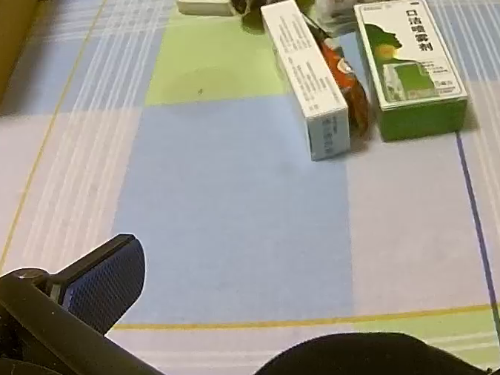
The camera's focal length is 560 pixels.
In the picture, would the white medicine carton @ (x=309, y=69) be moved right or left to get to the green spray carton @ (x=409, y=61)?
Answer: right
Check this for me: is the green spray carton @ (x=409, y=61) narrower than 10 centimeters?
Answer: yes
